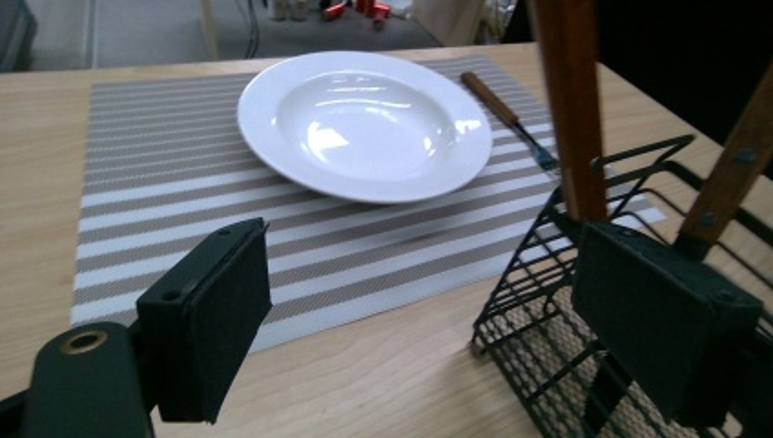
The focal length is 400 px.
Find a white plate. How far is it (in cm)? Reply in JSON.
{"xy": [358, 123], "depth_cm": 36.6}
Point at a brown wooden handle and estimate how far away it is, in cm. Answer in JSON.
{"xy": [471, 81], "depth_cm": 45.0}
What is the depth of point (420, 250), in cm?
28.7
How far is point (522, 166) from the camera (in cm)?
37.1
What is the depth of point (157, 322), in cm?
6.2
